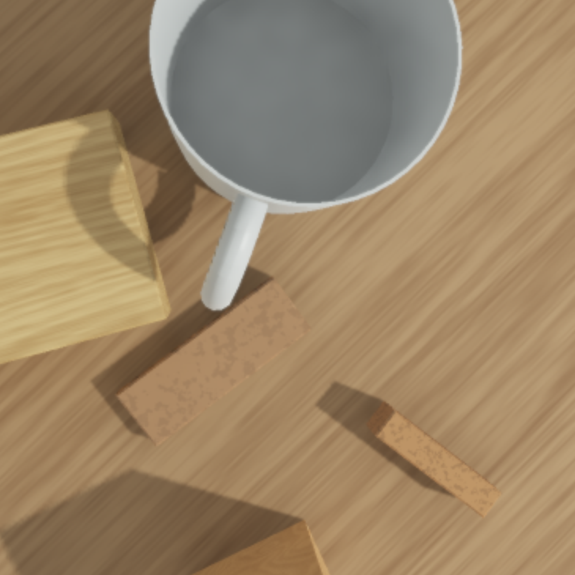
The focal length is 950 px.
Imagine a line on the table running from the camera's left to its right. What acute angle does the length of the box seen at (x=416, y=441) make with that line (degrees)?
38
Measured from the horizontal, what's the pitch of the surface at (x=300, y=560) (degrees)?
90
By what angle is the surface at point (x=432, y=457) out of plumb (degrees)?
90
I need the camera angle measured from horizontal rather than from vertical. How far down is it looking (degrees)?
85
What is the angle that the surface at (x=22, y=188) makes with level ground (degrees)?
0
